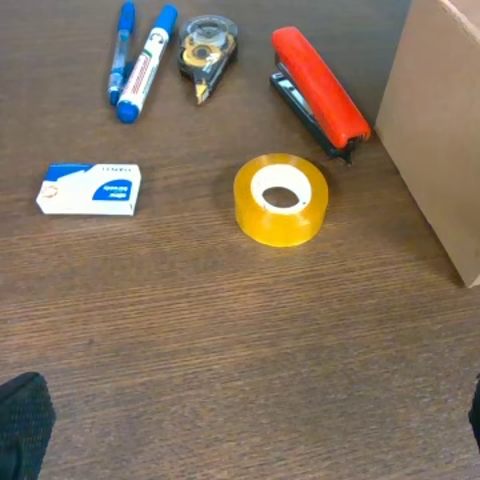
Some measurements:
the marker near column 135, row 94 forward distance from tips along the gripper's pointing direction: 23.6 cm
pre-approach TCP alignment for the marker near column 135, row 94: Left 9.0 cm, up 3.3 cm
